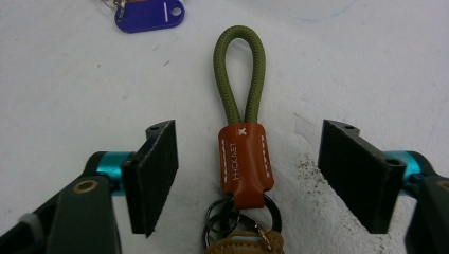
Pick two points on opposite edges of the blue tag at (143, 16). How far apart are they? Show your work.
Real size ≈ 4.7 cm
Endpoints: (114, 16), (183, 16)
Size in the image = 183 − 114 = 69 px
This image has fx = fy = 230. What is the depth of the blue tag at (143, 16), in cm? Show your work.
Depth = focal length × real size ÷ size in the image = 230 × 4.7 ÷ 69 = 15.7 cm
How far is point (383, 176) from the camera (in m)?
0.063
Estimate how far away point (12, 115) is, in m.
0.135
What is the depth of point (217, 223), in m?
0.108
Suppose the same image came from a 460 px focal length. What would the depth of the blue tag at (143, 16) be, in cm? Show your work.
Depth = focal length × real size ÷ size in the image = 460 × 4.7 ÷ 69 = 31.3 cm
